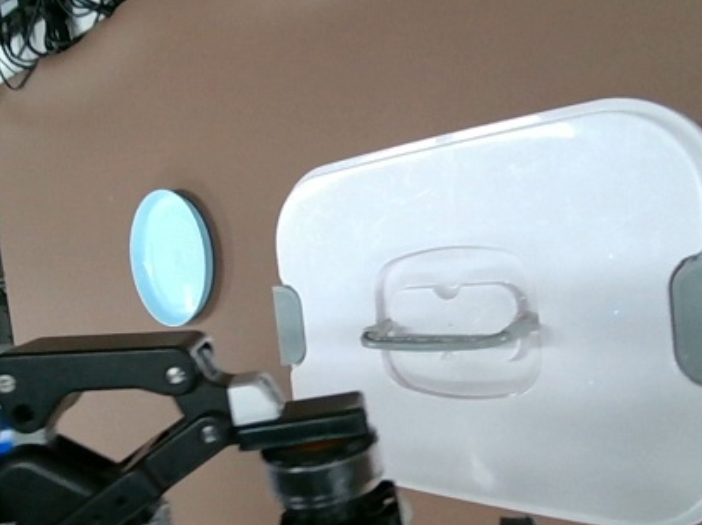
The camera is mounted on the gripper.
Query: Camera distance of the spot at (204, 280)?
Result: about 33.9 inches
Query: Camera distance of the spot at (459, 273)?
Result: about 16.8 inches
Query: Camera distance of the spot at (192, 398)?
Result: about 7.7 inches
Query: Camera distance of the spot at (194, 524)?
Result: about 37.5 inches
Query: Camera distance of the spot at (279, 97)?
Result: about 29.6 inches
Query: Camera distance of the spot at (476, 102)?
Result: about 22.9 inches
